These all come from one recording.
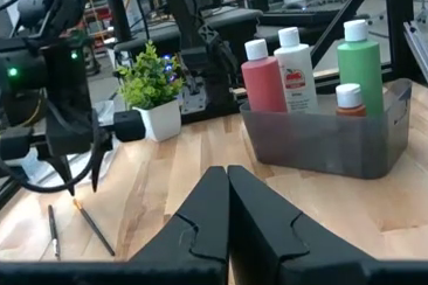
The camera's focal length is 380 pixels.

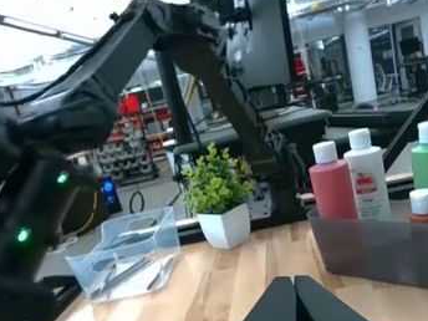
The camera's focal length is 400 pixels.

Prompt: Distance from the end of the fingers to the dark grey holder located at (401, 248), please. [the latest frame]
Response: 37.1cm

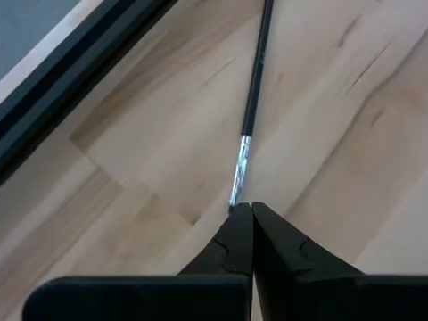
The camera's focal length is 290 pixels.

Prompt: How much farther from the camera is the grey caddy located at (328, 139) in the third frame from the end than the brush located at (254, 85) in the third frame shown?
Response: 27.5cm

